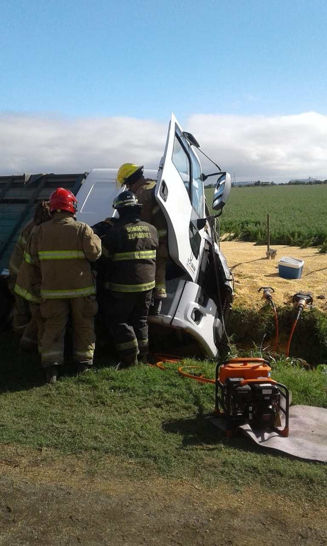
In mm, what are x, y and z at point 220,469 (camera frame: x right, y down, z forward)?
(433, 1491, 3660)

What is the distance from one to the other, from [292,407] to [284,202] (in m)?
48.9

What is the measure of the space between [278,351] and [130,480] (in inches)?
171

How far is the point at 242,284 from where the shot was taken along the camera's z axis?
8734 millimetres

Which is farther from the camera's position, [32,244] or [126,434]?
[32,244]

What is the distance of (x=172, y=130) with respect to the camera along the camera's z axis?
19.0ft

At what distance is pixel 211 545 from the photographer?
283cm

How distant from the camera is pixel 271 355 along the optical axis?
22.4 ft

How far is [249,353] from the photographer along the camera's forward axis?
269 inches

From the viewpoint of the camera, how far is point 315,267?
11.7 meters

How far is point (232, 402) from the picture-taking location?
4199 mm

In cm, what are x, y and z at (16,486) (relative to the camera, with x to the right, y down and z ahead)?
(-105, 152, 344)

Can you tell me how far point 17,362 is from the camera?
5.77 meters

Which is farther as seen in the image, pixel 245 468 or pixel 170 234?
pixel 170 234

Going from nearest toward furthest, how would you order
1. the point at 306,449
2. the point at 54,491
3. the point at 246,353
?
the point at 54,491, the point at 306,449, the point at 246,353

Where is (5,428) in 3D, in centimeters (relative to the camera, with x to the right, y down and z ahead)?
(-142, 139, 430)

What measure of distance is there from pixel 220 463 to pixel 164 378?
1.75 m

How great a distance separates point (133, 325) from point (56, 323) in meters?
0.92

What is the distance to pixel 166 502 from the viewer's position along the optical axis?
10.6ft

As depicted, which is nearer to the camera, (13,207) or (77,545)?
(77,545)

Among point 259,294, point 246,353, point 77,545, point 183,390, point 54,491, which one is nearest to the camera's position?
point 77,545

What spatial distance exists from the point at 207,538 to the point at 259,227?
18.9 meters

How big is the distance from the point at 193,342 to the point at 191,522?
367 cm
